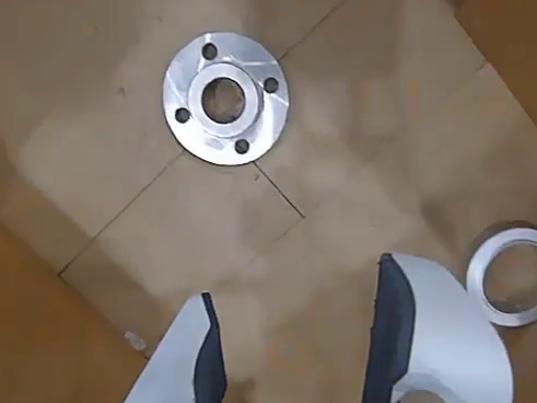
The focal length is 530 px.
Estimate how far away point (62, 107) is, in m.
0.245
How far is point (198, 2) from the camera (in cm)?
23.5
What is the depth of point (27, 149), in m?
0.249
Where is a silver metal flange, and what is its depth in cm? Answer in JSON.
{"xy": [223, 89], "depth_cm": 24.7}
